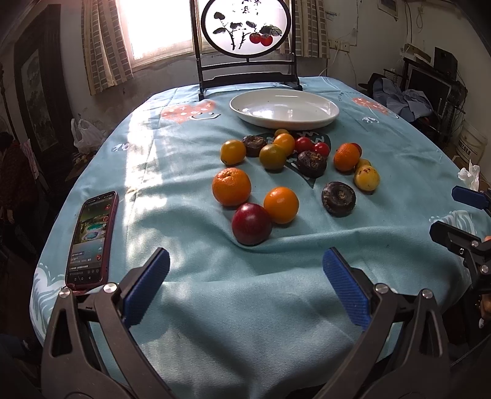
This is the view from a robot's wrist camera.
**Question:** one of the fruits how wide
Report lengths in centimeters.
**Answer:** Approximately 4 centimetres.

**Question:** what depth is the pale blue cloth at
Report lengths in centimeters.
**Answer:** Approximately 12 centimetres.

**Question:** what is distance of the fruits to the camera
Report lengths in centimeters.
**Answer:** Approximately 21 centimetres.

